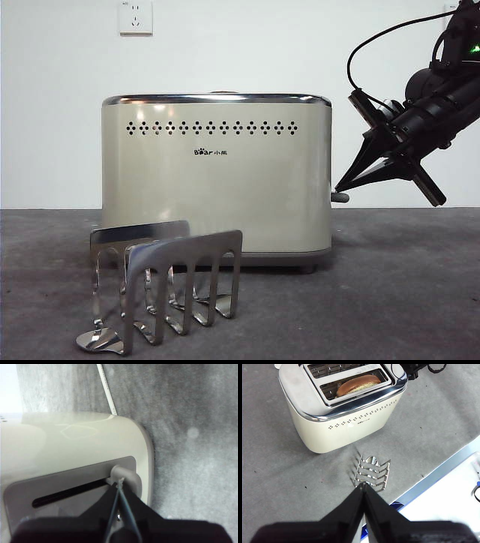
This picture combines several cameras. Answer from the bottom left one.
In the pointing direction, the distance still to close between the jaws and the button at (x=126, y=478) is 1.3cm.
